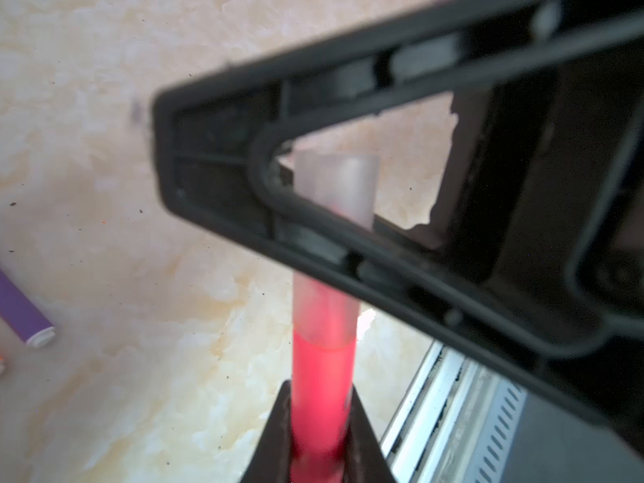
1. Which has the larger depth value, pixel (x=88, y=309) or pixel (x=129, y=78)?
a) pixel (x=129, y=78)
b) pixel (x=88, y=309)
a) pixel (x=129, y=78)
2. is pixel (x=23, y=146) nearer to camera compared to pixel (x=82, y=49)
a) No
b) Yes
b) Yes
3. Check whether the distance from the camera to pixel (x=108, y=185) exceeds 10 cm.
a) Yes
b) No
a) Yes
